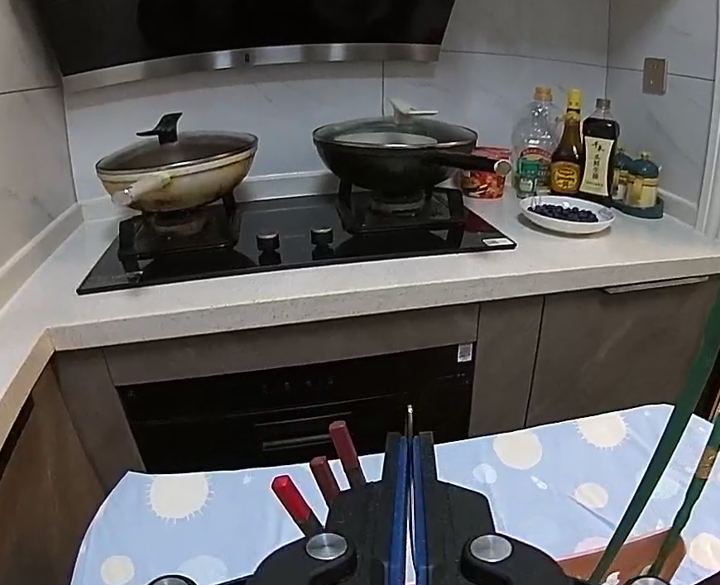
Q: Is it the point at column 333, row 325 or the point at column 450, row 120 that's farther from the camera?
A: The point at column 450, row 120
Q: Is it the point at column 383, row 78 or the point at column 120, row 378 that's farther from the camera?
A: The point at column 383, row 78
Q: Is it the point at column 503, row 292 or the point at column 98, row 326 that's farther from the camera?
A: The point at column 503, row 292
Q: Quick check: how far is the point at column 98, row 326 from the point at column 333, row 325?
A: 35.4 centimetres
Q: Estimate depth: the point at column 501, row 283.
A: 77.2 centimetres
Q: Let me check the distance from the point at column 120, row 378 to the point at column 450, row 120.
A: 97.7 centimetres
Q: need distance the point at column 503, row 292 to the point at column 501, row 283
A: 1.6 centimetres
